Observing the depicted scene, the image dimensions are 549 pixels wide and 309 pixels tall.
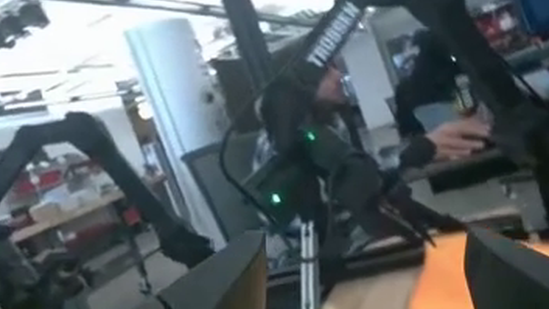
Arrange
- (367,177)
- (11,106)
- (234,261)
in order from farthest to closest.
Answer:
(11,106) > (367,177) > (234,261)

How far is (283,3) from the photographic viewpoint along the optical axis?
4672 mm

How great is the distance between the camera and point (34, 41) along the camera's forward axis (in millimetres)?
4308

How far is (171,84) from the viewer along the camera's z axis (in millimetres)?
3544

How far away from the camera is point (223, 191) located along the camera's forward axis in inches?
65.94

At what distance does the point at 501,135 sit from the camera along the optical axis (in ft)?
2.181

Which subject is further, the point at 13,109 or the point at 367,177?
the point at 13,109

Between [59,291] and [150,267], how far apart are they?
10.971 ft

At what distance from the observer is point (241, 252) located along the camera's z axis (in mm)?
92

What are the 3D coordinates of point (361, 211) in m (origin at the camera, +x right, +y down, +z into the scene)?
(0.104, 0.068, 0.591)

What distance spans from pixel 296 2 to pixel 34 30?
7.279 feet

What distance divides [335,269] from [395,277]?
104mm

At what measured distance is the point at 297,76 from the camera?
1.976 ft

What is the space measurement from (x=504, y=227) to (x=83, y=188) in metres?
3.083

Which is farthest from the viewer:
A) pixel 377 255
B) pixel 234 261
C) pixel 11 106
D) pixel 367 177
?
pixel 11 106

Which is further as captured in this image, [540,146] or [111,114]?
[111,114]

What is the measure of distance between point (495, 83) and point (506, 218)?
0.708 feet

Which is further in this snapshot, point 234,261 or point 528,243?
point 528,243

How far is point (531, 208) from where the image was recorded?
0.685m

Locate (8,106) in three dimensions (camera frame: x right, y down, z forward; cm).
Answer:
(-221.2, -40.1, 440.6)

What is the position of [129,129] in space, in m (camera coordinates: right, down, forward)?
(-1.247, -0.215, 4.521)

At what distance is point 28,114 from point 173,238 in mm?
4091

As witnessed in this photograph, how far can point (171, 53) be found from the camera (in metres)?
3.552
